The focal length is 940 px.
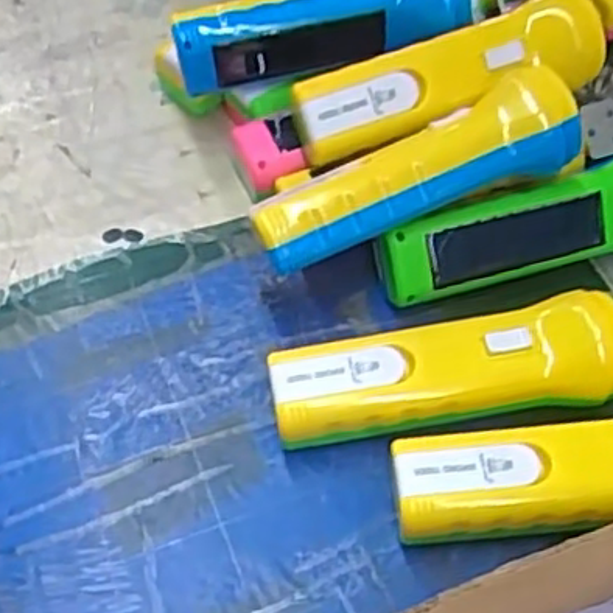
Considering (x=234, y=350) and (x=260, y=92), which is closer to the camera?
(x=234, y=350)

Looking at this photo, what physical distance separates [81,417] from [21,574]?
0.247ft

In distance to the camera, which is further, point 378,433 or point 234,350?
point 234,350

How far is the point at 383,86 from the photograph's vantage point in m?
0.467

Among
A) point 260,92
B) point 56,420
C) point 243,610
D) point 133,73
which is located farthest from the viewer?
point 133,73

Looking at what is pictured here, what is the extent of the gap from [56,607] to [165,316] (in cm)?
15.0

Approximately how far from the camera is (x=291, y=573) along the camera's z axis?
0.389 m

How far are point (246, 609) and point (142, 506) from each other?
0.065 meters

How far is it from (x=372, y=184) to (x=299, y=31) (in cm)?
12.0

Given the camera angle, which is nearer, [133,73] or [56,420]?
[56,420]

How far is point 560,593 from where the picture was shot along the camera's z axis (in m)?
0.340

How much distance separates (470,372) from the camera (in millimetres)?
409

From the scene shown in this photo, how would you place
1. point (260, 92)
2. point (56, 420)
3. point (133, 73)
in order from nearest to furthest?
point (56, 420), point (260, 92), point (133, 73)

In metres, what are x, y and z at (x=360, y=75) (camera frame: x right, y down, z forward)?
(0.026, -0.113, 0.465)

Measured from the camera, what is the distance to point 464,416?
1.361ft

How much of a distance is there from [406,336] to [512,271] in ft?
0.252

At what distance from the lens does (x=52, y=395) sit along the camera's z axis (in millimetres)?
439

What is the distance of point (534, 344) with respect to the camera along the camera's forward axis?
1.343 ft

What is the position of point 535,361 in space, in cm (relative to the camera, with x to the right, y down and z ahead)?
(10.0, 2.4, 40.8)

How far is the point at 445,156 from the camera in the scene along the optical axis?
0.432m

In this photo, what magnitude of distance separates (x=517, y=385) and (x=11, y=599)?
0.232 metres

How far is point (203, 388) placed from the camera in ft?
1.453

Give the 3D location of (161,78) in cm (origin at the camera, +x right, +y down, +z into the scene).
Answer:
(-8.5, -13.3, 55.8)
